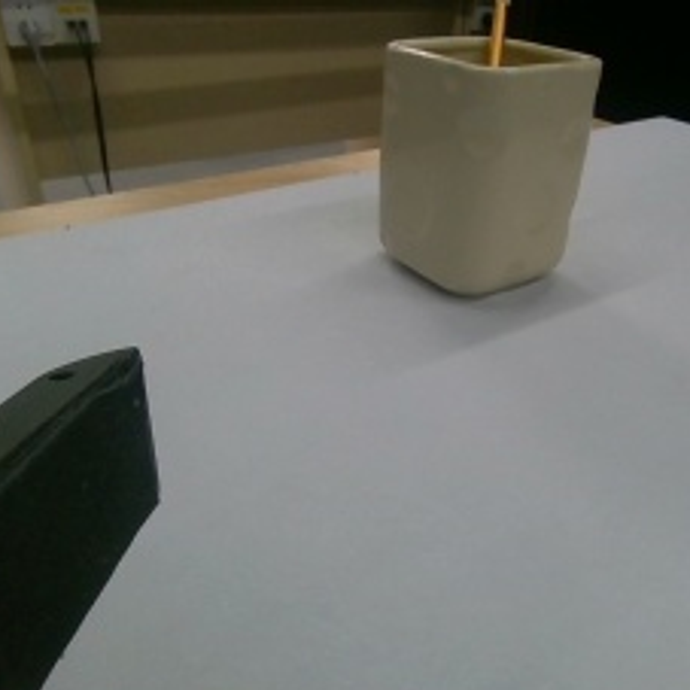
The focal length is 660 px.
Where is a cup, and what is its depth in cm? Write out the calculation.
Location: (484, 135)
Endpoints: (482, 294), (492, 69)
Span in the image = √((492 - 482)² + (294 - 69)²) = 225 px
Actual span ≈ 10.2 cm
Depth = focal length × actual span / span in the image = 660 × 10.2 / 225 = 29.9 cm
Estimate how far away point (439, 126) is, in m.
0.288
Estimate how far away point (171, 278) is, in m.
0.331
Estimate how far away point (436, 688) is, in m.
0.163
